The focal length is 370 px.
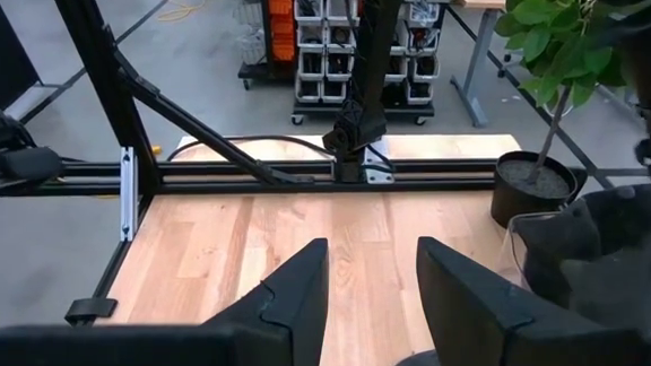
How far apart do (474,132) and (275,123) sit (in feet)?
4.357

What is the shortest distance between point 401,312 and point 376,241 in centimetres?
13.3

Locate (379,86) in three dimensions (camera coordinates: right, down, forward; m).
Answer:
(0.084, -0.150, 0.564)

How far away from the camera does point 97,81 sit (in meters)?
0.534

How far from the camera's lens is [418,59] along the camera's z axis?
7.528 feet

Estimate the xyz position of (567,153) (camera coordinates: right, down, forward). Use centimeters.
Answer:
(155.4, -19.3, 226.7)

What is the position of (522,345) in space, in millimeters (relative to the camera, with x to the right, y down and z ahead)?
(30, 24, 52)

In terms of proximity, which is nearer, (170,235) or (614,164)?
(170,235)

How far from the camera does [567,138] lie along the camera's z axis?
2386 mm

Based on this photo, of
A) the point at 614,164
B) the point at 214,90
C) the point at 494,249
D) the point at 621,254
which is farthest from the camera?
the point at 214,90

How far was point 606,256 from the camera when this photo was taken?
1.192 feet

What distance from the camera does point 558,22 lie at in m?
0.365

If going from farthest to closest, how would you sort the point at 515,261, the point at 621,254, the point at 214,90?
the point at 214,90, the point at 515,261, the point at 621,254

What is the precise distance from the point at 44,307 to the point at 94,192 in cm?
115.3

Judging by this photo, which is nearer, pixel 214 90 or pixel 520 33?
pixel 520 33

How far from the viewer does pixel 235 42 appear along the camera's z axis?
3.563 meters

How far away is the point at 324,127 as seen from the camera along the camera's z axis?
94.74 inches

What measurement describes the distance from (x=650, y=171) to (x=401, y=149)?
1.640 feet

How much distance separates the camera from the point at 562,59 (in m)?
0.378

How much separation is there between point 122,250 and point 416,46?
6.923 feet

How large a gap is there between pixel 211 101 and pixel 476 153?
91.00 inches

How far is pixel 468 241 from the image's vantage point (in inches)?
23.51

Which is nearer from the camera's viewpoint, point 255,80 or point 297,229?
point 297,229
